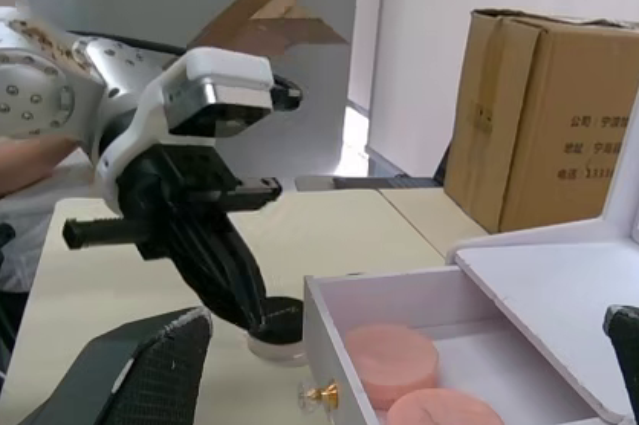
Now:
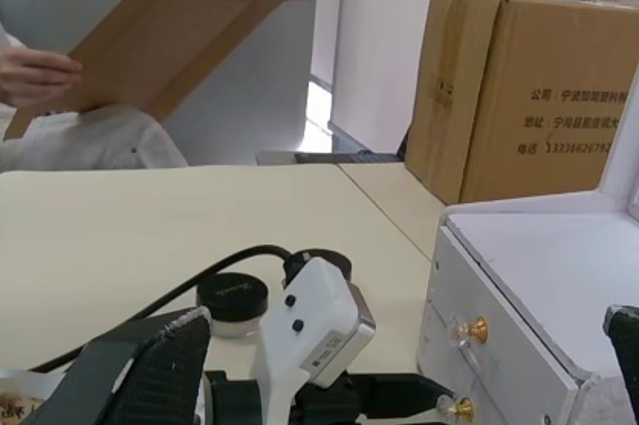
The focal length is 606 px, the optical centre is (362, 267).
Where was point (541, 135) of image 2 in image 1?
[581, 160]
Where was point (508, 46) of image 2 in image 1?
[547, 75]
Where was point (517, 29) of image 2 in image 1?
[556, 59]
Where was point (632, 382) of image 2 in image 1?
on the gripper
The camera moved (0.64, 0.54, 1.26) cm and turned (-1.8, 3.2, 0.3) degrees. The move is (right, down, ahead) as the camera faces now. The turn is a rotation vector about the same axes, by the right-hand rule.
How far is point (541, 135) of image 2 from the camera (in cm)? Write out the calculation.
Same point in image 1: (581, 160)
Lens distortion: small
Corrected for the turn = (581, 160) rotated by (1.8, -3.2, -0.3) degrees = (544, 141)
Disparity in y = 141 - 135 = 6 px, too small to triangulate
Estimated depth ~ 65.2 cm
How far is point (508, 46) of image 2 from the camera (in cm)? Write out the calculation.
Same point in image 1: (547, 75)
Lens distortion: small
Corrected for the turn = (547, 75) rotated by (1.8, -3.2, -0.3) degrees = (511, 56)
Disparity in y = 56 - 46 = 10 px
Pixels from centre = 56 - 267 = -211 px
Depth = (focal length * move down - pixels from centre * move ahead) / disparity = (606 * 0.54 - (-211) * 1.26) / 10 = (327.24 - (-265.86)) / 10 = 593.1 / 10 = 59.3 cm
